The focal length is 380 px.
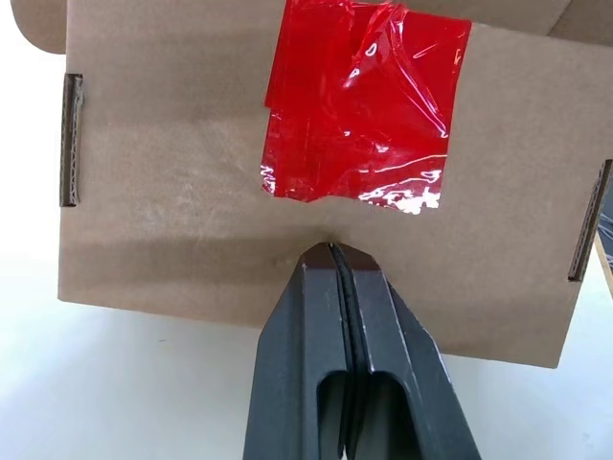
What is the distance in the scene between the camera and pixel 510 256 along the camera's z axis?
105mm

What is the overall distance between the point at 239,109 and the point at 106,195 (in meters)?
0.043

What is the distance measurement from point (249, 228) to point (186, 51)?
49mm

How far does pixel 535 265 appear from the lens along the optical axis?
0.347ft

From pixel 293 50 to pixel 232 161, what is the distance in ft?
0.108

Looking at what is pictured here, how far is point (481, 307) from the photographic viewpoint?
0.105 meters

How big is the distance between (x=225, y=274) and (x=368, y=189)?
4.5cm

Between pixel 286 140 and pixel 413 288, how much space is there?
53 millimetres

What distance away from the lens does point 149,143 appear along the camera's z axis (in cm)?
10.1

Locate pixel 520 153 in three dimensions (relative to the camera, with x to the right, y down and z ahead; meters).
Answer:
(0.058, -0.022, 0.102)

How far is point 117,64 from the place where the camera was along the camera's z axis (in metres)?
0.099

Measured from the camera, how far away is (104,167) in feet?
0.333

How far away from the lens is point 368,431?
0.065 metres

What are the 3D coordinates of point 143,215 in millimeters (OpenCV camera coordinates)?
(-44, -5, 102)

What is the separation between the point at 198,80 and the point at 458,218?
7.9cm

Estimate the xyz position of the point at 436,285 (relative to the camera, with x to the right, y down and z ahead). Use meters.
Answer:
(0.036, 0.015, 0.105)

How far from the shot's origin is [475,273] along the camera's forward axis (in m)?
0.105

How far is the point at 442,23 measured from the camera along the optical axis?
97 mm
